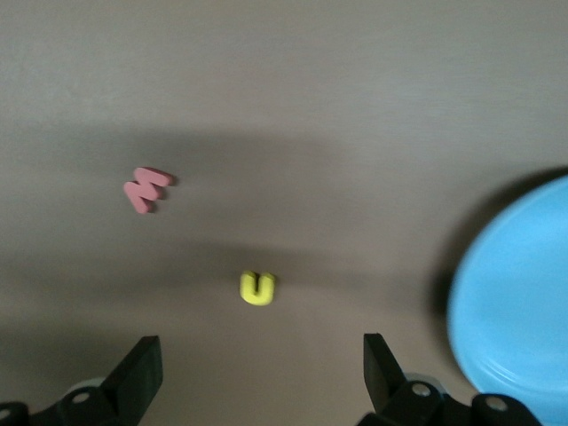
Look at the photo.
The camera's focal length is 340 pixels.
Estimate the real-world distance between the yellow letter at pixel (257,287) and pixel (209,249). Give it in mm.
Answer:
47 mm
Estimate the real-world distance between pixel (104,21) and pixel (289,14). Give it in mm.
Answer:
127 mm
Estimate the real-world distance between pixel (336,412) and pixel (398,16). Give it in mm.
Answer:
307 mm
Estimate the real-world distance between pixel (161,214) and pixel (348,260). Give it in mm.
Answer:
146 mm
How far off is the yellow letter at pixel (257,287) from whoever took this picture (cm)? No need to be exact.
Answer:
Estimated at 27 cm.
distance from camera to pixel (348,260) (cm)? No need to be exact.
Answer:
Estimated at 26 cm.
